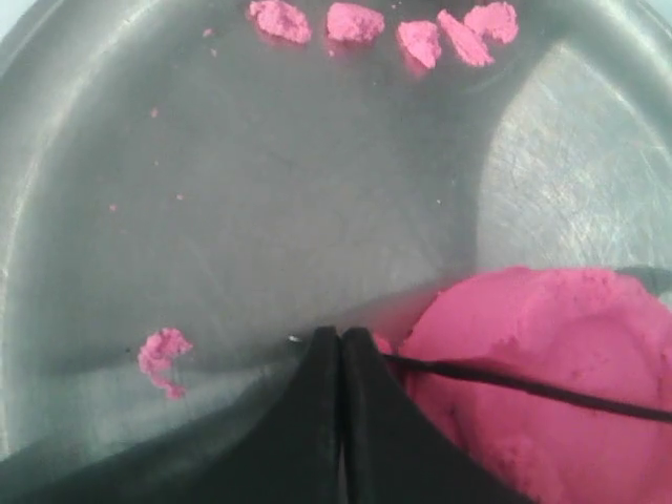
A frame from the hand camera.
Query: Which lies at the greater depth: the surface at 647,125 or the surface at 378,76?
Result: surface at 647,125
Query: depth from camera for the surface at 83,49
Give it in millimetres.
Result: 129
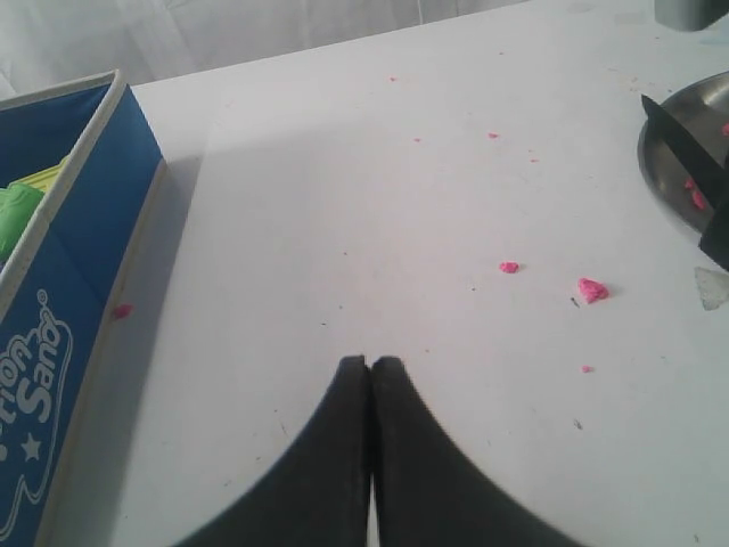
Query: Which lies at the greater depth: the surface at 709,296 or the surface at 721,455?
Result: surface at 709,296
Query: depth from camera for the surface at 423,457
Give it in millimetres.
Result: 78
